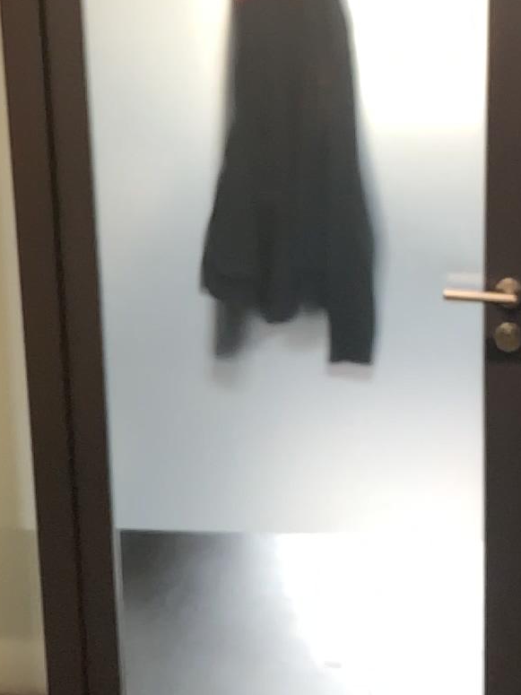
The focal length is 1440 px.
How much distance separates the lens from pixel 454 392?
9.13ft

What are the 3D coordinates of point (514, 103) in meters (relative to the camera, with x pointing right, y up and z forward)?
(0.46, 0.44, 2.61)

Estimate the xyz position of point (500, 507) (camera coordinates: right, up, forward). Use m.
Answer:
(0.46, -0.31, 2.81)

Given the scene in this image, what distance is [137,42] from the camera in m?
2.71

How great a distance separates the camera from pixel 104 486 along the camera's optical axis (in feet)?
9.57

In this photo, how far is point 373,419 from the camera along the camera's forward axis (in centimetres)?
282

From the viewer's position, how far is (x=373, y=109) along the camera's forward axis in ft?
8.79

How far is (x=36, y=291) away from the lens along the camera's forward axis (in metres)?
2.81

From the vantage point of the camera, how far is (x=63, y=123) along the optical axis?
8.95 feet

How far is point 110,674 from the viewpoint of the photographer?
3.11m

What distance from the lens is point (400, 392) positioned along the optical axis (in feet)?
9.19
